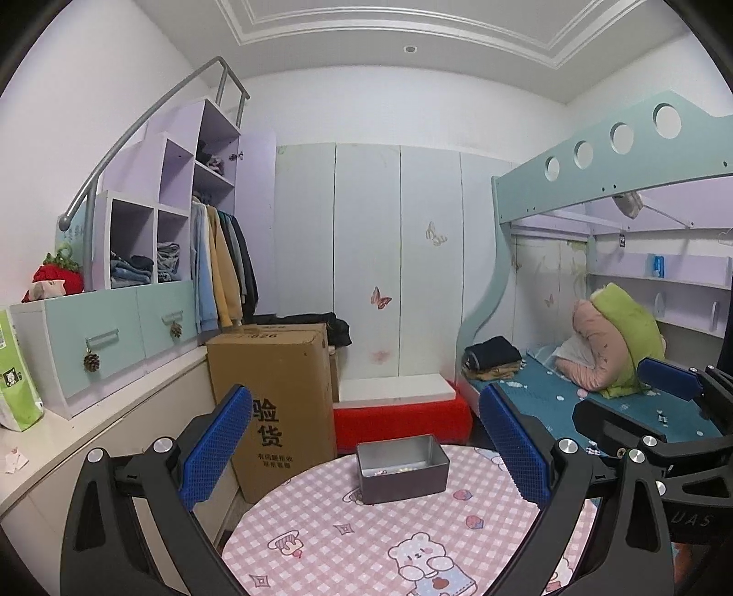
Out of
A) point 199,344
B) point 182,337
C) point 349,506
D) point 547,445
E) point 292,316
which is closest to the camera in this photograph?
point 547,445

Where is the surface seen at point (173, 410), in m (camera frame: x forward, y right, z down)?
(0.720, -0.637, 0.337)

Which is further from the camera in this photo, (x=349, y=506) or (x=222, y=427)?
(x=349, y=506)

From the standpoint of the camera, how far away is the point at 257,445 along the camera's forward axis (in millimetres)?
1021

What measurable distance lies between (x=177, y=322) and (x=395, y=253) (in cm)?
124.7

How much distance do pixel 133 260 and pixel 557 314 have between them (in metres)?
2.480

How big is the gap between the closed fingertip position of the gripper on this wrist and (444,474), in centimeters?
37.8

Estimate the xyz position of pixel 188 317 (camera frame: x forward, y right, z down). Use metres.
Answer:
(1.004, -0.744, 0.042)

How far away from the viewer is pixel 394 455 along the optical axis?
0.479 m

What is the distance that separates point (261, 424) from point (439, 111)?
6.971 ft

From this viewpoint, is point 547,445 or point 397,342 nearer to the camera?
point 547,445

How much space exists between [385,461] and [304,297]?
1330 mm

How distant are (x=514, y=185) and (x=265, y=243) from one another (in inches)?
59.32

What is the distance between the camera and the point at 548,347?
5.680 feet

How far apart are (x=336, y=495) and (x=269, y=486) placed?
0.899m

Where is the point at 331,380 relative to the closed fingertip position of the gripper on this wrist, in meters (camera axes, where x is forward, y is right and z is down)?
(1.281, -0.189, 0.341)

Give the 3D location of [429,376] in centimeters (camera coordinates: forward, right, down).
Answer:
(175.2, 38.7, 44.3)

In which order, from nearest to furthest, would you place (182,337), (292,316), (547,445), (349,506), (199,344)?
(547,445) < (349,506) < (182,337) < (199,344) < (292,316)

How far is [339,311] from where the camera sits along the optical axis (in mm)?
1717

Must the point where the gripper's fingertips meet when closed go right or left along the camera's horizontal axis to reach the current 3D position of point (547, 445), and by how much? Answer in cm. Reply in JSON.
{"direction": "right", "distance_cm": 5.7}

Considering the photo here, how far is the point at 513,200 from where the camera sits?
143.1 cm

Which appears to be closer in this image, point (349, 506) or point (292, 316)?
point (349, 506)

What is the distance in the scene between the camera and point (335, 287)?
1.696 m

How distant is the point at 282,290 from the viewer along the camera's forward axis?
167.4 centimetres

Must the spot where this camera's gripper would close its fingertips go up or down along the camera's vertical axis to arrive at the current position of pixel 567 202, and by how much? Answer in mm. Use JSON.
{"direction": "up", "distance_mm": 495}

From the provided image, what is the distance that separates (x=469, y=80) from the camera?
5.103ft

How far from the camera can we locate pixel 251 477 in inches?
41.04
